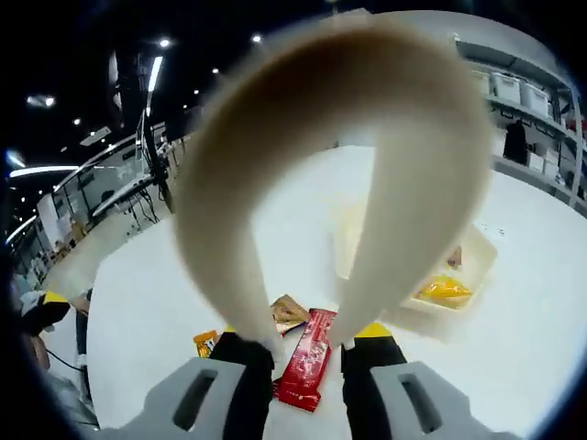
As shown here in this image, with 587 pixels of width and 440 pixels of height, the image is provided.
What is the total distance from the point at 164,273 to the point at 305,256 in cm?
23.6

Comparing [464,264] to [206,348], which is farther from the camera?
[464,264]

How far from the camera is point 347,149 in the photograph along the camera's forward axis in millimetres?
886

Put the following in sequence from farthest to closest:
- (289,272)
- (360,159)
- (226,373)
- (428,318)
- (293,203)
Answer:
(360,159), (293,203), (289,272), (428,318), (226,373)

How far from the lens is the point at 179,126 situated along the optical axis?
76.39 inches

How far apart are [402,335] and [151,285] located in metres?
0.344

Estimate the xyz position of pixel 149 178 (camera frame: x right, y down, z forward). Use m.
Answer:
(-0.560, -0.181, 0.513)

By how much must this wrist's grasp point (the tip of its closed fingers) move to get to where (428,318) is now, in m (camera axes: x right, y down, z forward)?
(0.111, 0.033, 0.018)

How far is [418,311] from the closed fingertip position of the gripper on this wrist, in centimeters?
10.9

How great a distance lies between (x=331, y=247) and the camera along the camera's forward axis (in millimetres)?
264

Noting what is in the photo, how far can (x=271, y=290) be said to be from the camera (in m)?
0.212

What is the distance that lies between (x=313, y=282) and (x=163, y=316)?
19.9 centimetres

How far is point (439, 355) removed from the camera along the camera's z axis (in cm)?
11.0

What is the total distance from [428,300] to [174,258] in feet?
1.217

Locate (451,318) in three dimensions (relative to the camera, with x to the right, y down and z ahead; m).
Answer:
(0.148, 0.091, 0.136)

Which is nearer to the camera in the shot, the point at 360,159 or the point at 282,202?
the point at 282,202

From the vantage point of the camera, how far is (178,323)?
17.3 cm

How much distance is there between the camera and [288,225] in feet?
1.085

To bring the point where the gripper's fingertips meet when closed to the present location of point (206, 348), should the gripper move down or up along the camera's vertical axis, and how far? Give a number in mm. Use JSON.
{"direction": "down", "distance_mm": 53}

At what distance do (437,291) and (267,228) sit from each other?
0.896 feet

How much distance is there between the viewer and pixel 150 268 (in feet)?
0.874

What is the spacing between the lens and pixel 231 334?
0.067 m

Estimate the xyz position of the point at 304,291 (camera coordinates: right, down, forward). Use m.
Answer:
(0.000, 0.069, 0.205)

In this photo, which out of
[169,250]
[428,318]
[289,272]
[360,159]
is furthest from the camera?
[360,159]

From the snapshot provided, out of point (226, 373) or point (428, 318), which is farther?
point (428, 318)

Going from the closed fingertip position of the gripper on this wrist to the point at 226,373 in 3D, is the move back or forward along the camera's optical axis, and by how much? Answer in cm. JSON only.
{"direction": "back", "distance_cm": 8.5}
